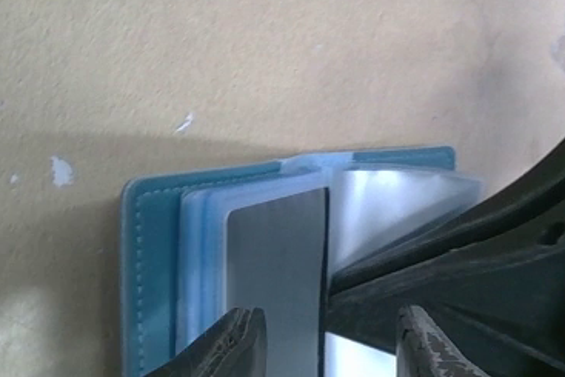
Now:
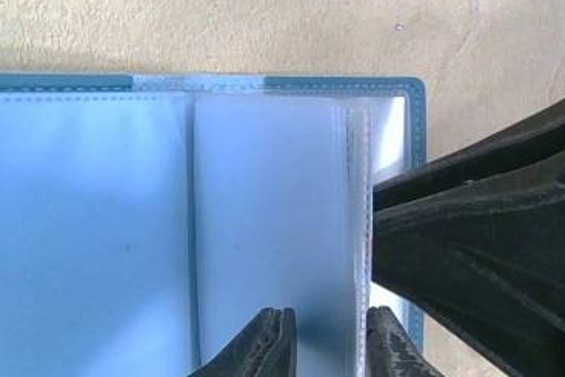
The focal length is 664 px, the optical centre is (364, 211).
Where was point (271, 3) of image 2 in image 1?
[361, 100]
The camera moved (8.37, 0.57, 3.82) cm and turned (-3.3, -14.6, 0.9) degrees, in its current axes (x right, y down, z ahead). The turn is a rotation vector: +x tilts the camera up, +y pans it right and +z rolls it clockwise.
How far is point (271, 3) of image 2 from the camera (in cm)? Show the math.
In image 1: (361, 100)
Lens distortion: small
Corrected for the turn = (361, 100) rotated by (3.3, 14.6, -0.9) degrees = (533, 55)
Shift in x = 533 − 271 = 262 px
Pixels from centre = 533 − 364 = 169 px
Depth = (focal length × move right − pixels from centre × move ahead) / shift = (664 × 8.37 − 169 × 3.82) / 262 = (5557.68 − 645.58) / 262 = 4912.1 / 262 = 18.7 cm
